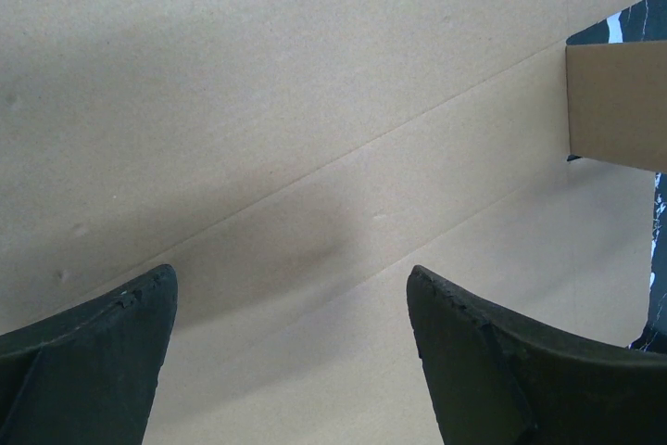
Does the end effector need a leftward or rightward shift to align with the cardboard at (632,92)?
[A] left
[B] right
[B]
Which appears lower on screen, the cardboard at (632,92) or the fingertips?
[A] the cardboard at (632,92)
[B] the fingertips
[B]
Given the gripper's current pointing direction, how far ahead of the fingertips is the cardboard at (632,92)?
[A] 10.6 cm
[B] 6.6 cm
[B]
